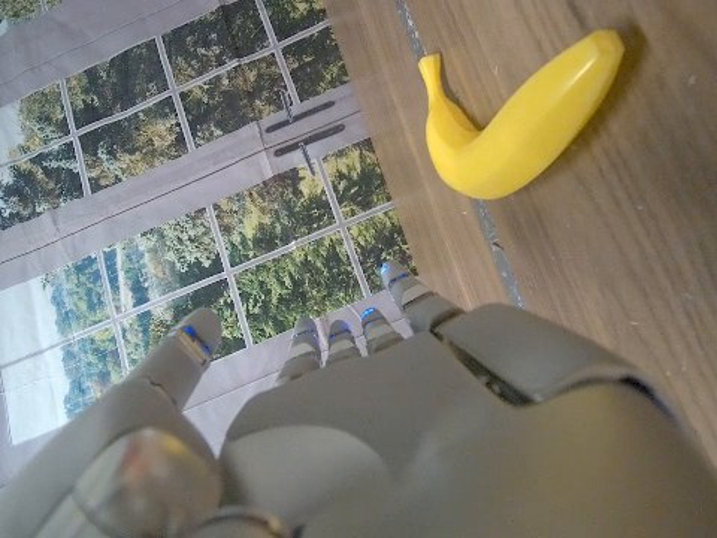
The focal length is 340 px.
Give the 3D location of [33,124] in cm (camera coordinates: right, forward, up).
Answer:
(-59.3, 55.9, 24.1)

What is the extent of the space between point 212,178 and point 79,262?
254 millimetres

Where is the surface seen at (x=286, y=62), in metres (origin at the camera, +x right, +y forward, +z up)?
(-0.130, 0.582, 0.332)

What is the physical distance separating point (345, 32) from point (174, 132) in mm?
324

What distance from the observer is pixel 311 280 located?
1.698ft

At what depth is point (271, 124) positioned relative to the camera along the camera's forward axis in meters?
0.561

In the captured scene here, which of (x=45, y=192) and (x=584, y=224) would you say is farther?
(x=45, y=192)

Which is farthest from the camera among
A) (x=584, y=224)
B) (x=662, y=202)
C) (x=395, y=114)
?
(x=395, y=114)

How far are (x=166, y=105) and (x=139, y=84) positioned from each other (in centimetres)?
6.9

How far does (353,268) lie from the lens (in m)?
0.524

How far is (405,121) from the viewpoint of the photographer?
1.227ft

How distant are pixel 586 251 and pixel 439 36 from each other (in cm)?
17.2

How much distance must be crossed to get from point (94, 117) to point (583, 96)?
73.0 cm

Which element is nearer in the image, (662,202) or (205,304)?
(662,202)

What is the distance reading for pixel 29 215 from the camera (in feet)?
1.723

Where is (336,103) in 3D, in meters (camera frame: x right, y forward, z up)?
(-0.040, 0.569, 0.255)

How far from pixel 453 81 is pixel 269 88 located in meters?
0.422

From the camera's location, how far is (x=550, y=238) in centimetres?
20.3

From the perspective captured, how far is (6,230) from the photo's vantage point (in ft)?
1.699

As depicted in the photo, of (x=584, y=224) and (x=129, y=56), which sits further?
(x=129, y=56)

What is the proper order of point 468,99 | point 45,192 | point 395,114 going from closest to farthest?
point 468,99
point 395,114
point 45,192

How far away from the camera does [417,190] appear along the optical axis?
15.98 inches

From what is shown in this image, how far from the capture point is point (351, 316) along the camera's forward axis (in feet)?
1.675
